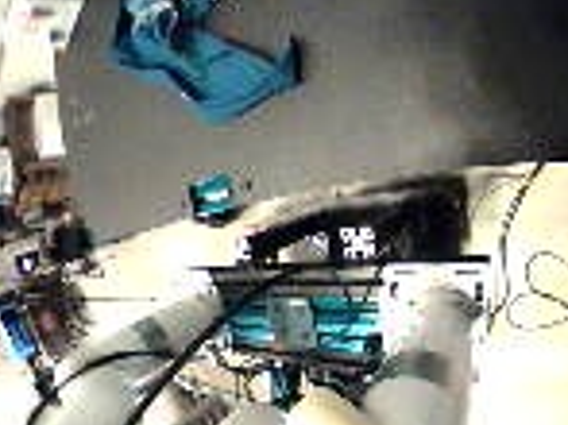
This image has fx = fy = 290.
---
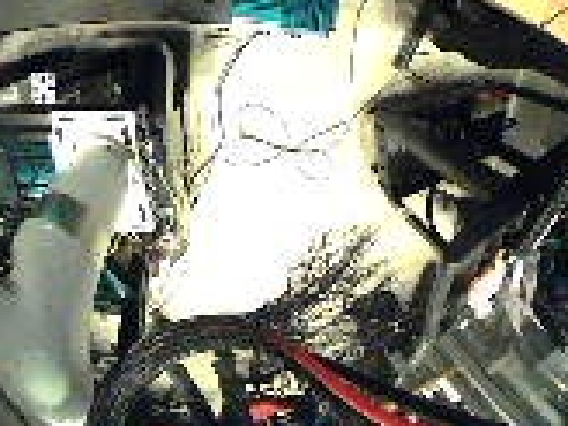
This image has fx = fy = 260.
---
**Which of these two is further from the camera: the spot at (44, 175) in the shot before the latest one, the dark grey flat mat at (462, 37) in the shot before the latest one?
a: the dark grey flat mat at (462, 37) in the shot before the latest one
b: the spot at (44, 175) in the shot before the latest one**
b

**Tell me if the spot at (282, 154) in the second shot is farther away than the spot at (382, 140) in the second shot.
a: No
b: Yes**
b

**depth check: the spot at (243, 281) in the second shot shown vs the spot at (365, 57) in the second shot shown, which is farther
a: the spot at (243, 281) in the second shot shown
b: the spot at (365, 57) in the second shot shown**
a

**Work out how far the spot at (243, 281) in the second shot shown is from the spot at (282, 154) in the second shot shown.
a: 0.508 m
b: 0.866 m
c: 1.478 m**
b

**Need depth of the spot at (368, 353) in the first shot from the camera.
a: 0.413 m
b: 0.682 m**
a

